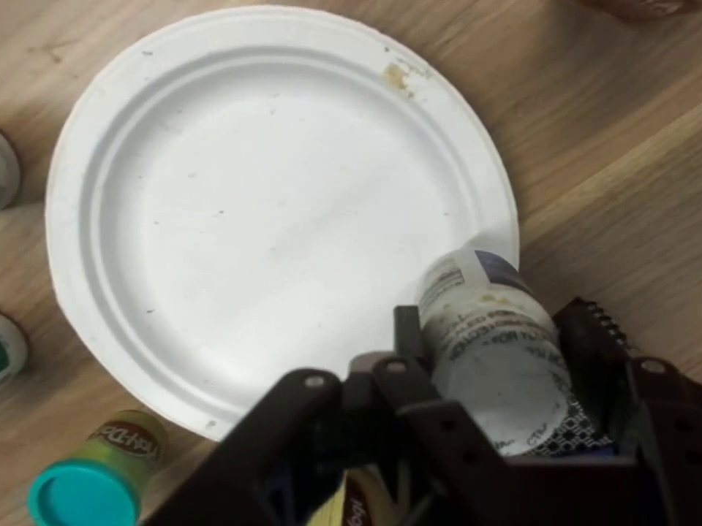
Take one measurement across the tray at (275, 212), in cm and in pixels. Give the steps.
True size ~ 21.0 cm
Opposite edges: (64, 313), (449, 83)
Size in the image = sqrt((449 - 64)**2 + (313 - 83)**2) = 448 px
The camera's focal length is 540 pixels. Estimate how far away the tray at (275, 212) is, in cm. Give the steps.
Depth = focal length * true size / size in the image = 540 * 21.0 / 448 = 25.3 cm
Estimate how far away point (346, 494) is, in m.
0.282
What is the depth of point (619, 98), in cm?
24.2
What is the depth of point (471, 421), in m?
0.098
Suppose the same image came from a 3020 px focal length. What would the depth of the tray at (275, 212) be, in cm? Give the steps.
Depth = focal length * true size / size in the image = 3020 * 21.0 / 448 = 141.6 cm
